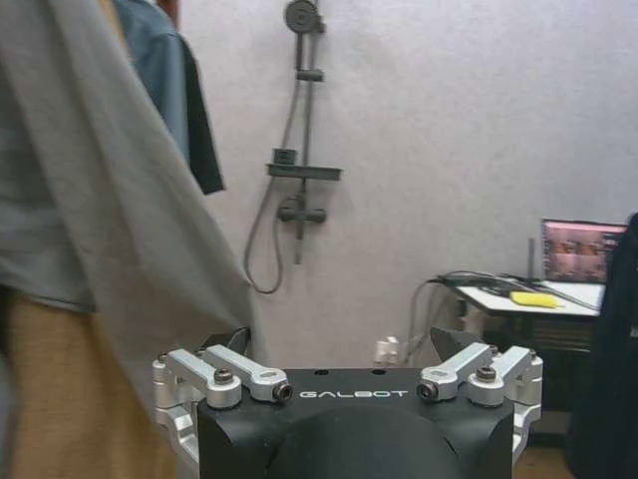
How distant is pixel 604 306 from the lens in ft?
2.810

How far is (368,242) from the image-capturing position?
1598 millimetres

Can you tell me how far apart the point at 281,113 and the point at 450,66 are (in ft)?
2.237

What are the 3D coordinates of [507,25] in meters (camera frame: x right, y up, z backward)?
(0.725, 0.853, -1.506)

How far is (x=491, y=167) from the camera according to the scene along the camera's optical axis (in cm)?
157.0

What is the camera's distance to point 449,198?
5.189 feet

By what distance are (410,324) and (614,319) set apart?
2.805 ft

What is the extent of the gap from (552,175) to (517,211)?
0.199 m

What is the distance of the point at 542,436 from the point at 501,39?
146.3 cm

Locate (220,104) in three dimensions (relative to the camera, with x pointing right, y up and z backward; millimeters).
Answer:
(-391, 552, -1529)

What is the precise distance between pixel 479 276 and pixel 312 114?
2.881ft

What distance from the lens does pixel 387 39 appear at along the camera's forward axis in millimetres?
1506

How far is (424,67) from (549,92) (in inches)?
20.12

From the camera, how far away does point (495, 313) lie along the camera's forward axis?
111.1cm

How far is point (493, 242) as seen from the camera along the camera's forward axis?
1.606 m

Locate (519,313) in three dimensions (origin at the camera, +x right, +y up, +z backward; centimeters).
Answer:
(56.7, -19.4, -111.3)

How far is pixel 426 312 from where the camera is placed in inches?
63.43

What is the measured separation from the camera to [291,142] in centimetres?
153.9
